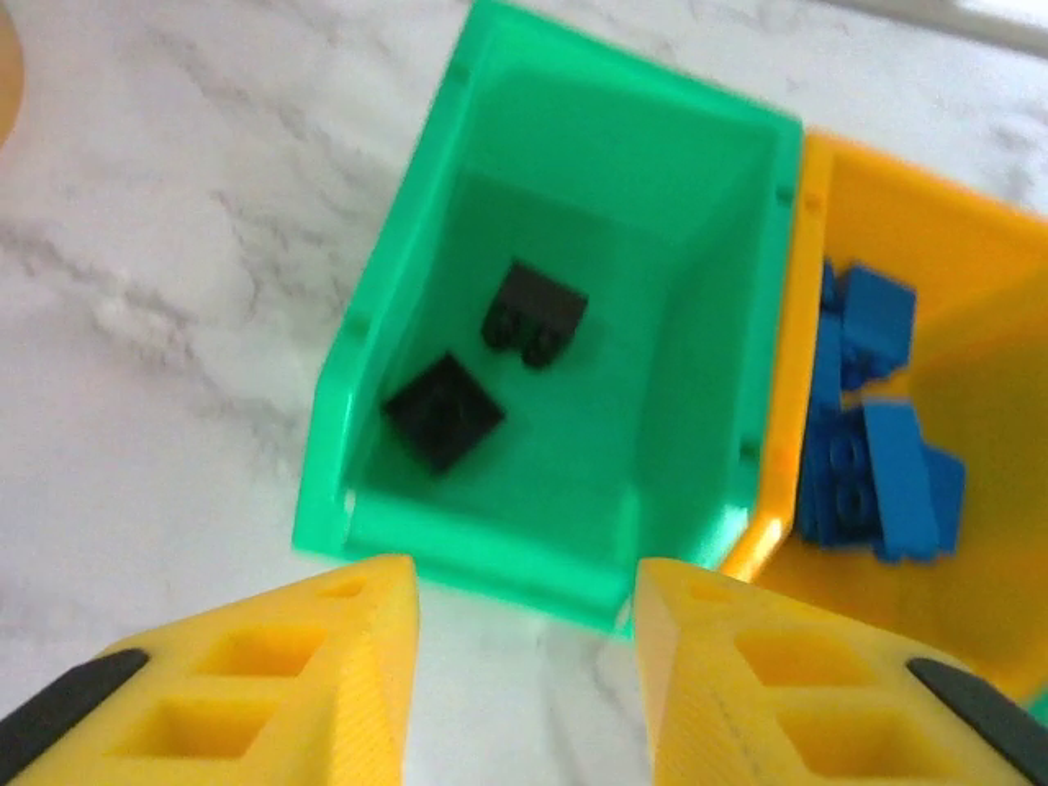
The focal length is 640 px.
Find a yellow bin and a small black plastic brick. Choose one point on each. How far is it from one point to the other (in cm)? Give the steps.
Yellow bin: pixel (973, 254), depth ≈ 24.5 cm
Small black plastic brick: pixel (442, 410), depth ≈ 22.1 cm
Offset across the image ≈ 21.0 cm
Depth offset = 24.5 − 22.1 = 2.4 cm
Total distance = √(offset across the image² + depth offset²) = √(21.0² + 2.4²) = 21.1 cm
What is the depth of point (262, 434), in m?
0.228
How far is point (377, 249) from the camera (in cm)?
17.3
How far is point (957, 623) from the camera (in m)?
0.228
